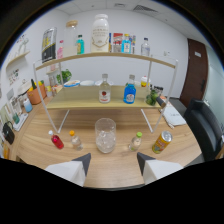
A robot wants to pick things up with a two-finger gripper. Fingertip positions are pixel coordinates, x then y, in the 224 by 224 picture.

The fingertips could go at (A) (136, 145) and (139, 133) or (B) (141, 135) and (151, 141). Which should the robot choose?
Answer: A

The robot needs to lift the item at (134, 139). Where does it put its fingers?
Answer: [[128, 137], [145, 141]]

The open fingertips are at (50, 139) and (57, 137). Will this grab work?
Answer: Yes

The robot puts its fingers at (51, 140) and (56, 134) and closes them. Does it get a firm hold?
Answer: Yes

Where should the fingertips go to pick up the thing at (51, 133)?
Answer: [[49, 140], [57, 134]]

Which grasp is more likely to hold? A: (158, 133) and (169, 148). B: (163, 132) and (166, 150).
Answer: B

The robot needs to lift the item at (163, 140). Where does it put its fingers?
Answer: [[154, 141], [172, 144]]

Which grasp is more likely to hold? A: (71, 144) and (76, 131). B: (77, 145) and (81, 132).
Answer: A

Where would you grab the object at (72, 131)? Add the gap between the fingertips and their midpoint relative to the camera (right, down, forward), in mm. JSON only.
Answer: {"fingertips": [[72, 141], [75, 133]], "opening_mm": 37, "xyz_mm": [-137, 91, 287]}

